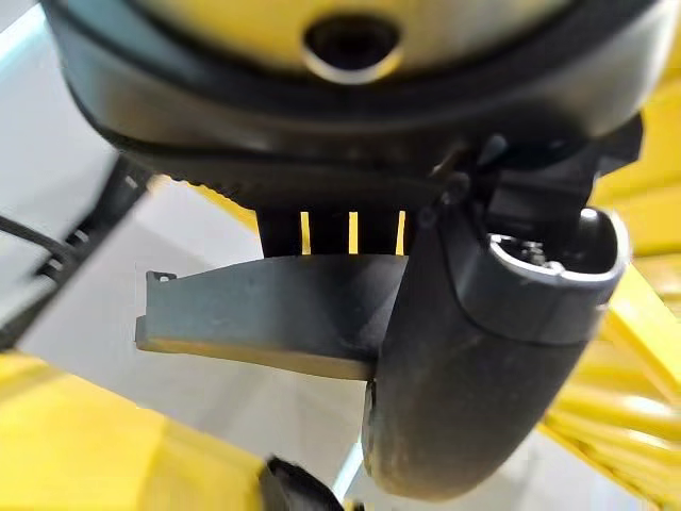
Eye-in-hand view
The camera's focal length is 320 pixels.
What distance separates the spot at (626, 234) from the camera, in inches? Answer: 2.5 in.
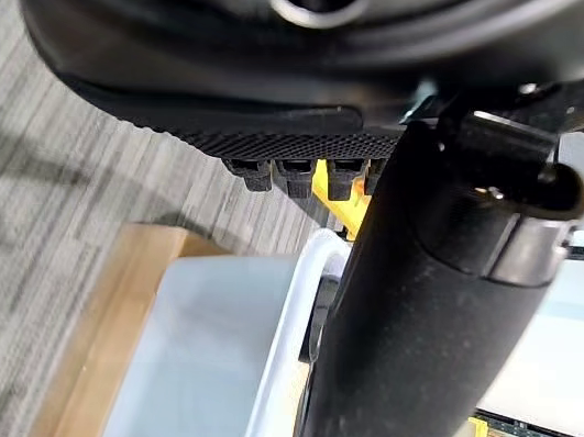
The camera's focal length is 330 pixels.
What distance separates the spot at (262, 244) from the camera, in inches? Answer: 40.9 in.
